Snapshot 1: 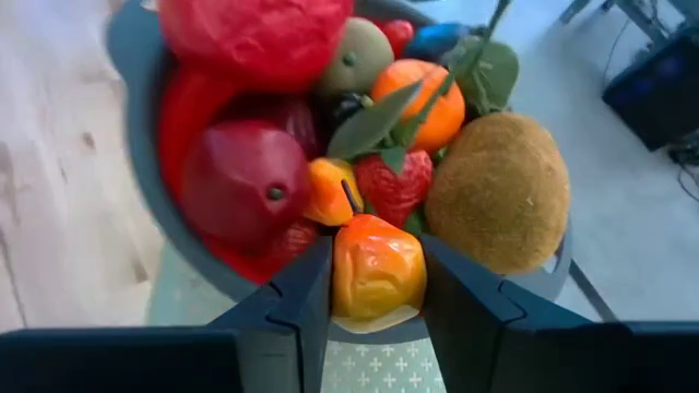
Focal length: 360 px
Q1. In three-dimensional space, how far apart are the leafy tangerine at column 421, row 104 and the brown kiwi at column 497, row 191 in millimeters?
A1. roughly 45 mm

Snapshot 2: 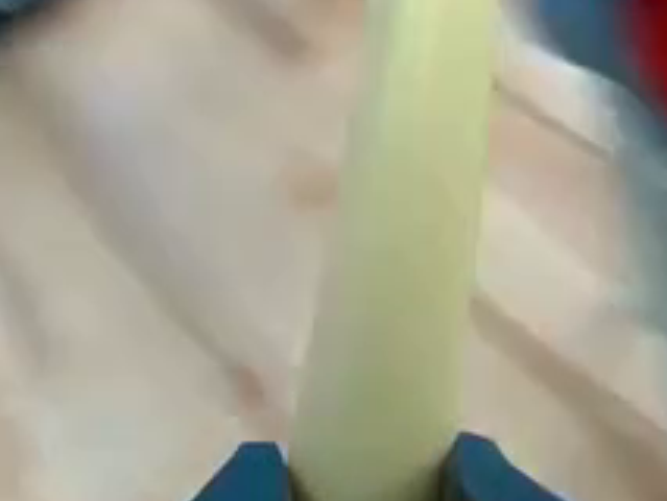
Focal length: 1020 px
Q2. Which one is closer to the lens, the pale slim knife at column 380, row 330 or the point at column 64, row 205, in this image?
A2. the pale slim knife at column 380, row 330

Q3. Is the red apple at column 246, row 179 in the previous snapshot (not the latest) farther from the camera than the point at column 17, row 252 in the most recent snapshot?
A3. no

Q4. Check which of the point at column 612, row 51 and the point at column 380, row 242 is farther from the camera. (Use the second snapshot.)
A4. the point at column 612, row 51

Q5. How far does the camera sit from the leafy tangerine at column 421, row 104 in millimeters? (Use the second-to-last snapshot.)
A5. roughly 143 mm

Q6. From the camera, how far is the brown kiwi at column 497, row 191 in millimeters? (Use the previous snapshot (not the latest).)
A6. roughly 134 mm

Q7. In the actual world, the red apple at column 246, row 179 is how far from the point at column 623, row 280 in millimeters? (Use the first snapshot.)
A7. roughly 2039 mm

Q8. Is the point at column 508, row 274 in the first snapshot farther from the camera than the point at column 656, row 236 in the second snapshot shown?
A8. no

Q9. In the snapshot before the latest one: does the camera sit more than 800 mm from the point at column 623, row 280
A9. yes

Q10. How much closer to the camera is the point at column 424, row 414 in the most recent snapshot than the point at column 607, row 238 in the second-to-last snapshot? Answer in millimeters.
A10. 1617 mm

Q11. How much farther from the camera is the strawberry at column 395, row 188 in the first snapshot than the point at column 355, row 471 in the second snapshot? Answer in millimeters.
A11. 38 mm

